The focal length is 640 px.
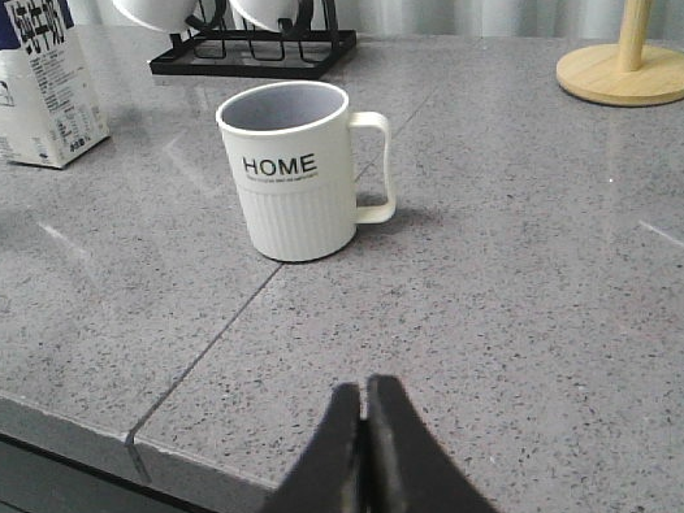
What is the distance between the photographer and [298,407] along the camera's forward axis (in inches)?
12.86

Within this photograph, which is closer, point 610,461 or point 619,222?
point 610,461

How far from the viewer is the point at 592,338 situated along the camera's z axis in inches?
13.46

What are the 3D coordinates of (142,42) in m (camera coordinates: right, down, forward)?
(-0.278, -0.299, 0.903)

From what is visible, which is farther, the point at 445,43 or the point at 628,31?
the point at 445,43

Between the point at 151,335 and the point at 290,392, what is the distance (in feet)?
0.341

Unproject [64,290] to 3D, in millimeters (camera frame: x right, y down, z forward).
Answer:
(-185, 23, 436)

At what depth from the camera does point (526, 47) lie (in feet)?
2.363

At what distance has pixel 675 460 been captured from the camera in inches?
10.93

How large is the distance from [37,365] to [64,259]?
111 mm

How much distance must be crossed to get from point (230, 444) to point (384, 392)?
22.6 cm

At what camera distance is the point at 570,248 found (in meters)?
0.408

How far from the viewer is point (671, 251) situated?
1.291 ft

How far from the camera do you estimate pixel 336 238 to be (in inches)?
16.74

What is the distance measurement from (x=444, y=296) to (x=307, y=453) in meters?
0.303

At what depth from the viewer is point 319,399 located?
33.0 centimetres

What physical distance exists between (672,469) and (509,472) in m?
0.069

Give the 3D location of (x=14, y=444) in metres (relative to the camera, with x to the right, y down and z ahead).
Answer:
(-0.194, 0.112, 0.389)

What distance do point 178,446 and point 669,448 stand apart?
0.227m

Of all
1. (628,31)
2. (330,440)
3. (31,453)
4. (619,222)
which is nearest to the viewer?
(330,440)

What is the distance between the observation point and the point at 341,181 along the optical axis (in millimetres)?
406

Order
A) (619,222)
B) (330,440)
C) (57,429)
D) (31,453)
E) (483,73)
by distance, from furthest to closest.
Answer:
(483,73), (619,222), (31,453), (57,429), (330,440)

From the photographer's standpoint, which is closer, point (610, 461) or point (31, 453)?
point (610, 461)
